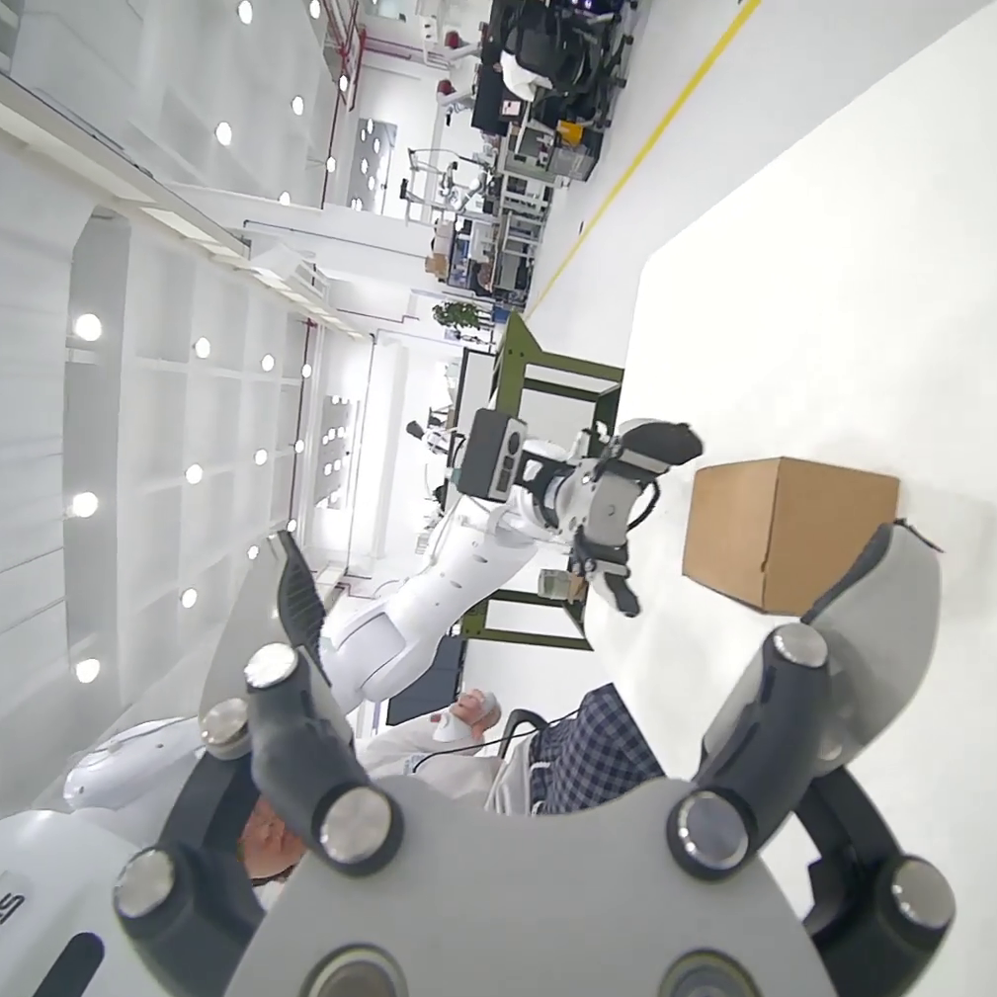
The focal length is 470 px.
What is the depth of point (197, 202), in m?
3.90
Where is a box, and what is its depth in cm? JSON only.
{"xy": [773, 531], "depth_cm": 25.7}
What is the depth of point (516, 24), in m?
2.82
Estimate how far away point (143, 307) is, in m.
3.75
